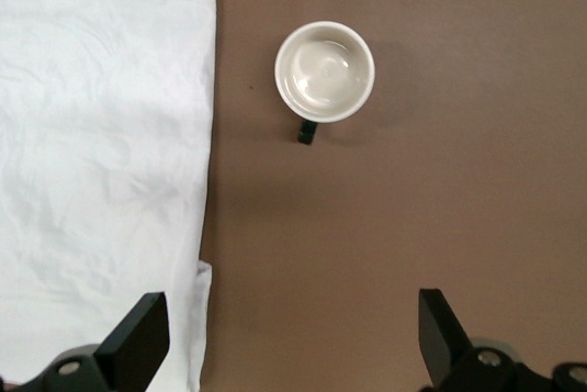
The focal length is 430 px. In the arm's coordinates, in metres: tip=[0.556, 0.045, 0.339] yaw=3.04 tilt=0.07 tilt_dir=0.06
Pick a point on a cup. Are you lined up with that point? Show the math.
Cup: at (325, 67)
Spot straight below the gripper: (331, 156)
Offset right in the image: about -0.006 m
Offset up in the image: about 0.104 m
Image right, in the arm's axes = (cos(yaw), sin(yaw)) = (cos(3.04), sin(3.04)) = (-0.995, 0.101)
Image up, in the arm's axes = (-sin(yaw), cos(yaw)) = (-0.101, -0.995)
Move = offset right * image right + offset up * image up = -0.006 * (-0.995, 0.101) + 0.104 * (-0.101, -0.995) = (-0.005, -0.104) m
Target = tip + move = (0.556, 0.045) + (-0.005, -0.104) = (0.551, -0.059) m
Distance to move = sqrt((-0.005)^2 + (-0.104)^2) = 0.104 m
Lined up (within 0.02 m)? 0.104 >= 0.02, so no
